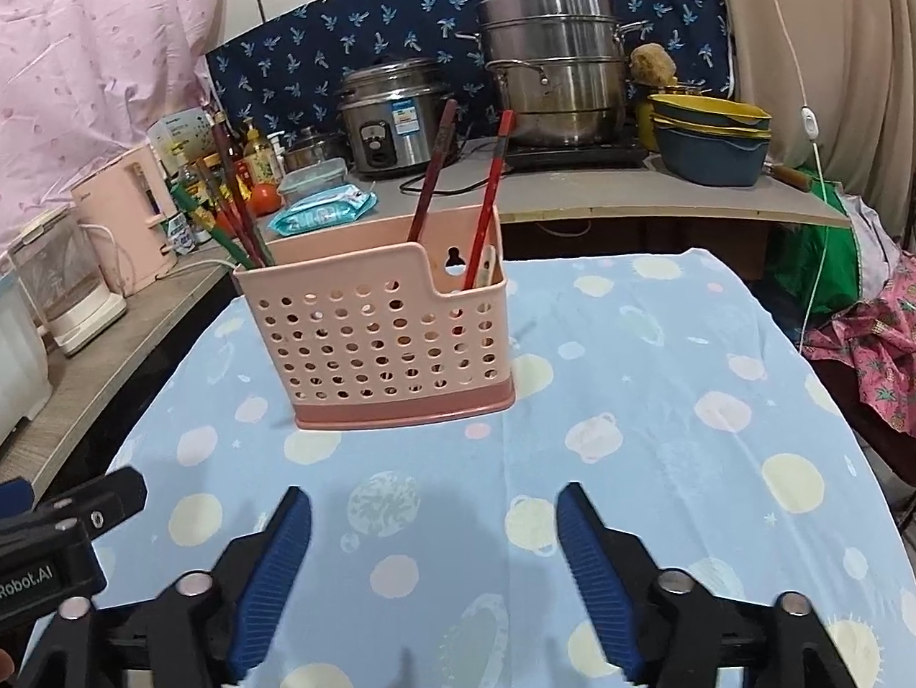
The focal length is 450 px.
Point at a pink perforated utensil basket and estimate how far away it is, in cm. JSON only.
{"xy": [368, 338], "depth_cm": 30.6}
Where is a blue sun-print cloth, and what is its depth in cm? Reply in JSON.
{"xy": [437, 686], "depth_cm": 19.6}
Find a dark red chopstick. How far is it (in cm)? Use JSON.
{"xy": [509, 117], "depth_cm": 27.8}
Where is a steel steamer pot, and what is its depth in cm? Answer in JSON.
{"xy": [552, 42], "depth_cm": 59.4}
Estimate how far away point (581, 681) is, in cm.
18.2
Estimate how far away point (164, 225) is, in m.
0.728
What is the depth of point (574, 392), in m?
0.344
